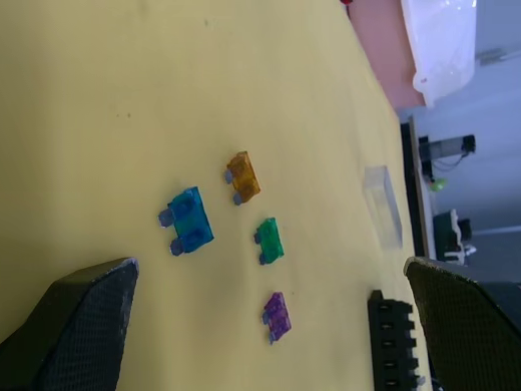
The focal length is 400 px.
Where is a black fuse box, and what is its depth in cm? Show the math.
Position in the image: (392, 356)
Edges: (372, 356), (413, 352)
Size in the image = sqrt((413 - 372)^2 + (356 - 352)^2) = 41 px
Actual size: about 3.3 cm
Distance from the camera = focal length * actual size / size in the image = 400 * 3.3 / 41 = 32.2 cm
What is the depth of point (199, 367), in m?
0.123
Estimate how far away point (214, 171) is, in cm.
14.9
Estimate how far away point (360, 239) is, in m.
0.340
